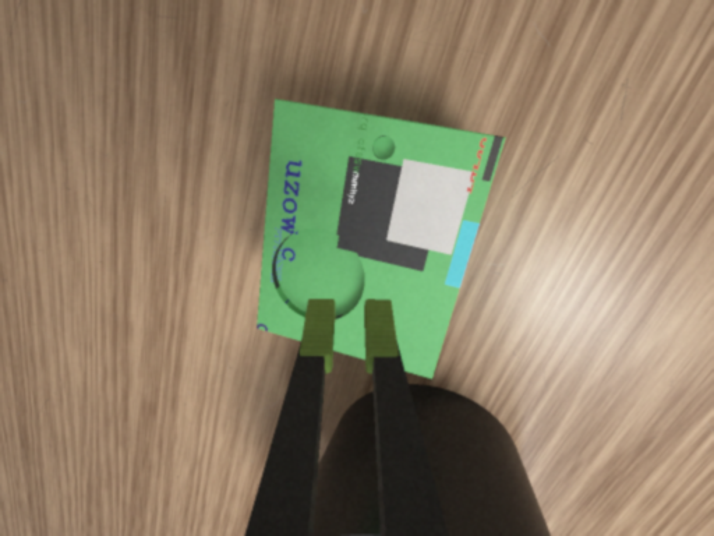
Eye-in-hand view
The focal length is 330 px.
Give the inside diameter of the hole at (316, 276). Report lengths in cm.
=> 4.8
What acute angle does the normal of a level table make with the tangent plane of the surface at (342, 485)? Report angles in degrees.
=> 4
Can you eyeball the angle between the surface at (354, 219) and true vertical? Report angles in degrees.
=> 90
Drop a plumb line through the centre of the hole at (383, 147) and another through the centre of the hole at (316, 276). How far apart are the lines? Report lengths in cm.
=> 6.7
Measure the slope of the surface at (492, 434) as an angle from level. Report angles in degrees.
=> 85
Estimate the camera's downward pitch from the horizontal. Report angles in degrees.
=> 68
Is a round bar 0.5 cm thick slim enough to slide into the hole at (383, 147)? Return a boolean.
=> True
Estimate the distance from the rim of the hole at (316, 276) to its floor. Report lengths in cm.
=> 0.5
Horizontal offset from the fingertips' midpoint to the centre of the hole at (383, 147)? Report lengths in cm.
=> 5.0
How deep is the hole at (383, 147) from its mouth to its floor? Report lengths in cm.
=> 0.3
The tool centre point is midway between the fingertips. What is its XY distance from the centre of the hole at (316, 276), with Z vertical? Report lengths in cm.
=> 3.1
